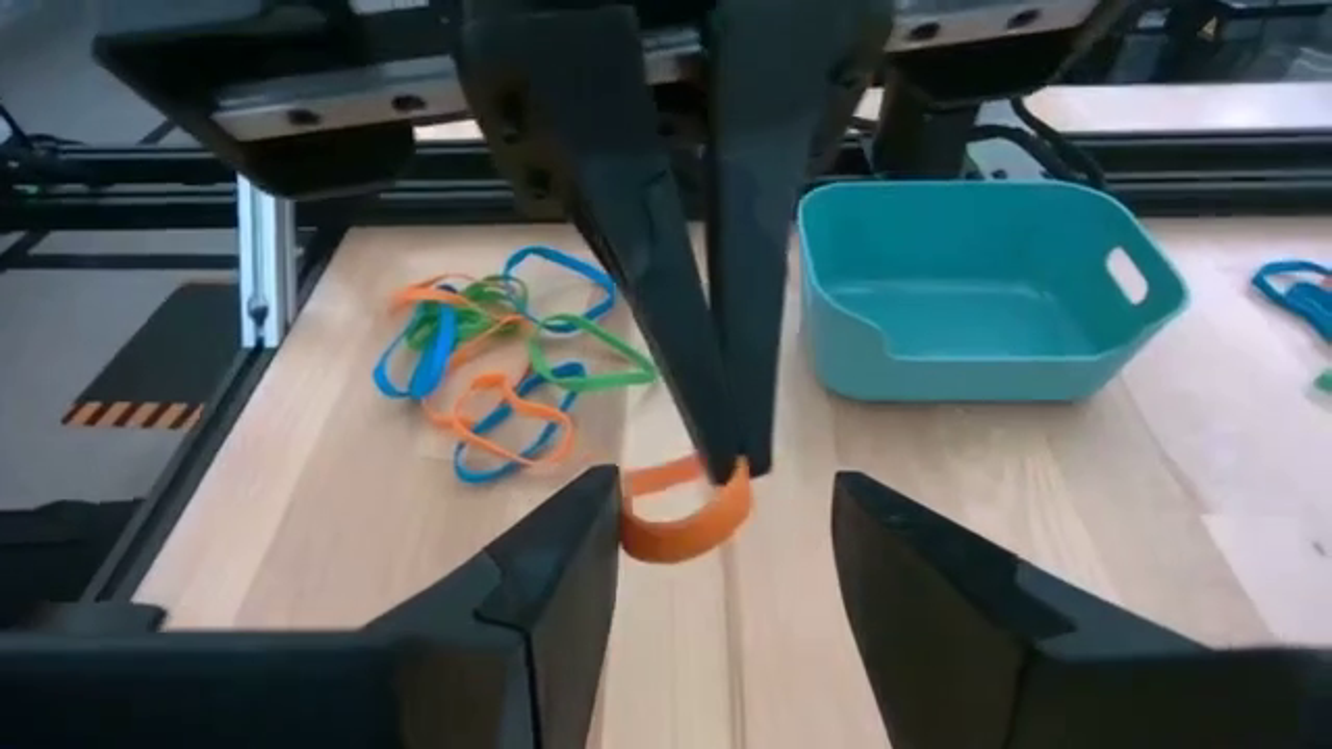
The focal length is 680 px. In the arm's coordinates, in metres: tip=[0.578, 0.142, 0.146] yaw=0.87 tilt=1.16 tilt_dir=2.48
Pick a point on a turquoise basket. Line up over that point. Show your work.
Turquoise basket: pixel (991, 290)
Spot straight below the gripper: (734, 493)
Error right in the picture ~ 0.151 m
Error up in the picture ~ 0.228 m
Picture right, in the arm's axes = (cos(yaw), sin(yaw)) = (cos(0.87), sin(0.87)) = (0.645, 0.764)
Picture up, in the arm's axes = (-sin(yaw), cos(yaw)) = (-0.764, 0.645)
Move = error right * picture right + error up * picture up = 0.151 * (0.645, 0.764) + 0.228 * (-0.764, 0.645) = (-0.077, 0.262) m
Target = tip + move = (0.578, 0.142) + (-0.077, 0.262) = (0.501, 0.404) m
Length of the move = sqrt((-0.077)**2 + 0.262**2) = 0.273 m
Lined up before the move (within 0.02 m)? 0.273 >= 0.02, so no
